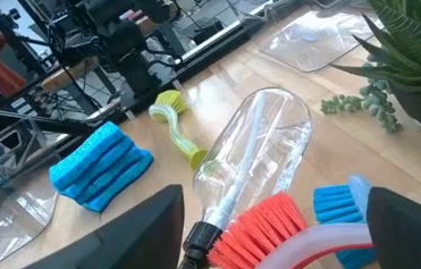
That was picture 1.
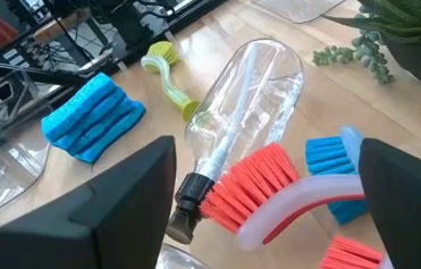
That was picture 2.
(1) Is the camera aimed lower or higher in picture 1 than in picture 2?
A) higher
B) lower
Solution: A
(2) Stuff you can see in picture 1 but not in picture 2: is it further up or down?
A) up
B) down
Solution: A
